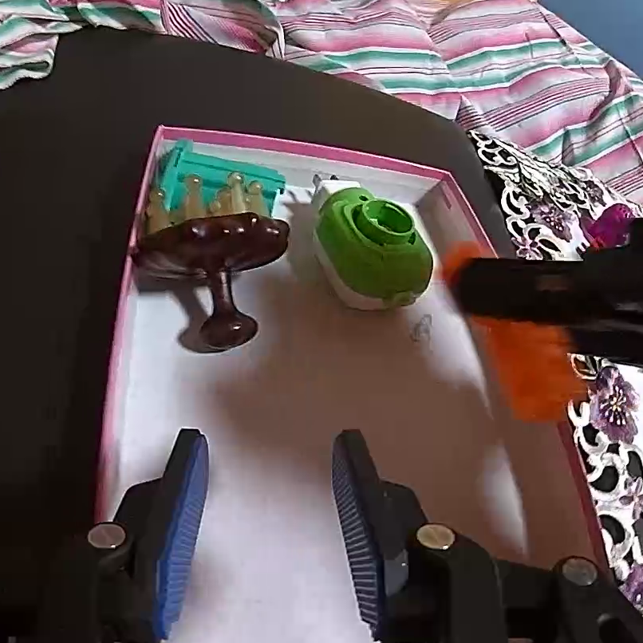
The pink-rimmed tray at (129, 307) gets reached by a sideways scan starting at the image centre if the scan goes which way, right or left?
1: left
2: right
1
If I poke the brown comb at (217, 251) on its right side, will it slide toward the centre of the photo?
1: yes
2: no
2
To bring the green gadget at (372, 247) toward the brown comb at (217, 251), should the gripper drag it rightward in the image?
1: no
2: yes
1
